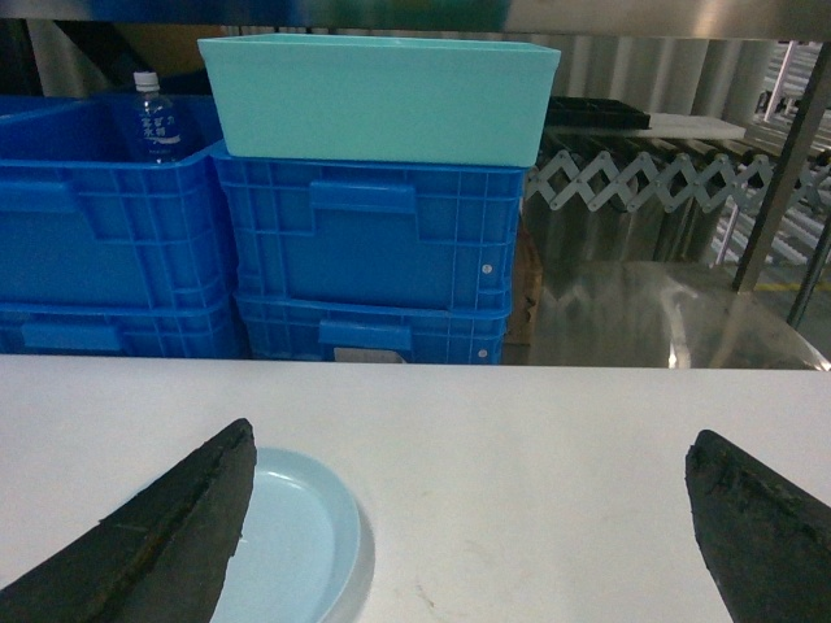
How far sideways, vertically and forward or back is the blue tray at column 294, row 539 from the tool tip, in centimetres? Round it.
10 cm to the left, then 25 cm down, then 17 cm forward
